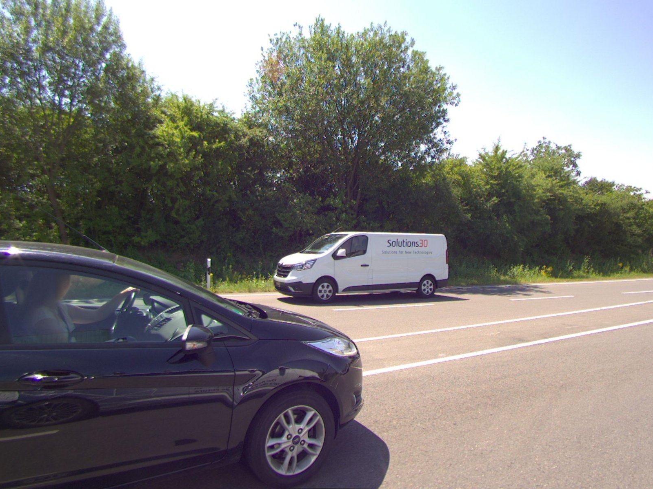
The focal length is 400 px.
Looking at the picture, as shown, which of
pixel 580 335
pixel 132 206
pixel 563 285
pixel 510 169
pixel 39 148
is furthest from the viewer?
pixel 510 169

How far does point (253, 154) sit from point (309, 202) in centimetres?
420

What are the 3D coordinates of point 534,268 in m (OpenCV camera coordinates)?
(11.71, 1.28, 22.56)

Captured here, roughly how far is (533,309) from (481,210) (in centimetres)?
1647

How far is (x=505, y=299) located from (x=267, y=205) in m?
11.3

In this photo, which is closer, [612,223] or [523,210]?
[523,210]

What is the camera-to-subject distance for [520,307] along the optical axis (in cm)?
1003

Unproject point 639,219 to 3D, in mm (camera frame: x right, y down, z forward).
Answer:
(28267, -2217, 36101)

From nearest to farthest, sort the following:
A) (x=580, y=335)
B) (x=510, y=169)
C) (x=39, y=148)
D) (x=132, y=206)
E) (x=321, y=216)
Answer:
(x=580, y=335) → (x=39, y=148) → (x=132, y=206) → (x=321, y=216) → (x=510, y=169)

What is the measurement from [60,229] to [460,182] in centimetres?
2117

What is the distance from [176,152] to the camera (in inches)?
601

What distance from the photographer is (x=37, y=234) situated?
15.4m

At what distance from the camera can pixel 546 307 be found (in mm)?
9955

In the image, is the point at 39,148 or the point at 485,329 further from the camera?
the point at 39,148

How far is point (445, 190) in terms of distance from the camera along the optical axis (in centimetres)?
2221

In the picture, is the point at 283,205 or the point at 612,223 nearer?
the point at 283,205

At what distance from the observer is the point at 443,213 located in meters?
24.2

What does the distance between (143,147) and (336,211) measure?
9382mm

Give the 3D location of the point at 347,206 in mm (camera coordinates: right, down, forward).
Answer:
(1061, -1883, 20639)

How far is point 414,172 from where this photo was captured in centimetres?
2279

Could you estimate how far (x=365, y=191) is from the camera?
2118 cm

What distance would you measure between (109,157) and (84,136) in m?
1.69

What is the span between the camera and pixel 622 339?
667 cm
